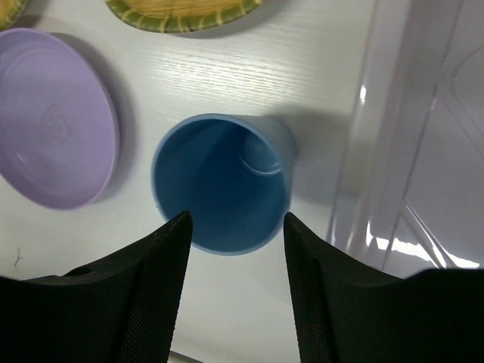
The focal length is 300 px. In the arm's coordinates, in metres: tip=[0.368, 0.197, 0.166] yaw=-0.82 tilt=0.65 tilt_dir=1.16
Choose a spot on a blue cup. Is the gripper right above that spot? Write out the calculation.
Blue cup: pixel (222, 166)
Spot straight below the gripper: (288, 159)
Gap right in the image: about -0.051 m
Gap up in the image: about -0.002 m
Image right, in the arm's axes = (cos(yaw), sin(yaw)) = (cos(-0.82), sin(-0.82)) = (0.682, -0.731)
Image up, in the arm's axes = (-sin(yaw), cos(yaw)) = (0.731, 0.682)
Move = gap right * image right + gap up * image up = -0.051 * (0.682, -0.731) + (-0.002) * (0.731, 0.682) = (-0.036, 0.036) m
New position = tip + move = (0.368, 0.197) + (-0.036, 0.036) = (0.332, 0.233) m
Distance to move = sqrt((-0.036)^2 + 0.036^2) = 0.051 m
Lined up (within 0.02 m)? 0.051 >= 0.02, so no
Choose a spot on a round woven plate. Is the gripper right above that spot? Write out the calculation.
Round woven plate: pixel (150, 15)
Spot straight below the gripper: (288, 159)
Gap right in the image: about -0.119 m
Gap up in the image: about 0.125 m
Image right, in the arm's axes = (cos(yaw), sin(yaw)) = (cos(-0.82), sin(-0.82)) = (0.682, -0.731)
Image up, in the arm's axes = (-sin(yaw), cos(yaw)) = (0.731, 0.682)
Move = gap right * image right + gap up * image up = -0.119 * (0.682, -0.731) + 0.125 * (0.731, 0.682) = (0.010, 0.172) m
New position = tip + move = (0.368, 0.197) + (0.010, 0.172) = (0.378, 0.369) m
Distance to move = sqrt(0.010^2 + 0.172^2) = 0.172 m
Lined up (within 0.02 m)? 0.172 >= 0.02, so no
